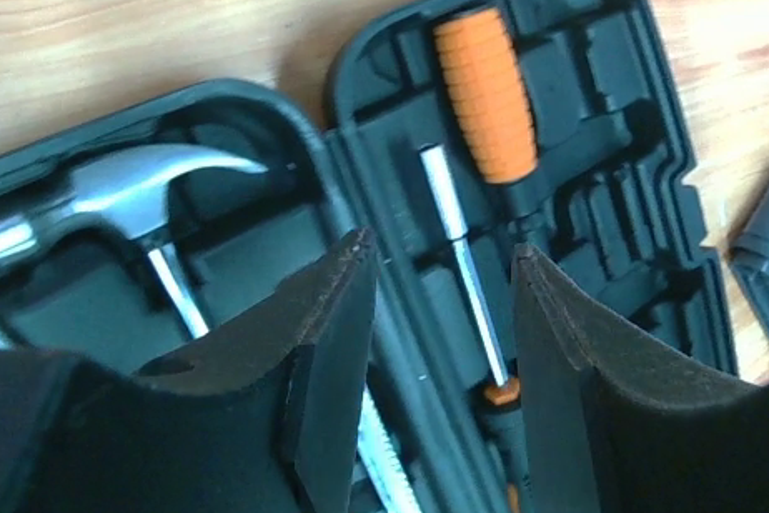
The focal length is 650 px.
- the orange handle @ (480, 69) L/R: right
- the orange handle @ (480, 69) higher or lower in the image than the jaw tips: higher
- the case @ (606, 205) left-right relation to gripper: right
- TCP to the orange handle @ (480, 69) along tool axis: 9 cm
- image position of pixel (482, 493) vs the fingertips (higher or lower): lower
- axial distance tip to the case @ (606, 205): 8 cm
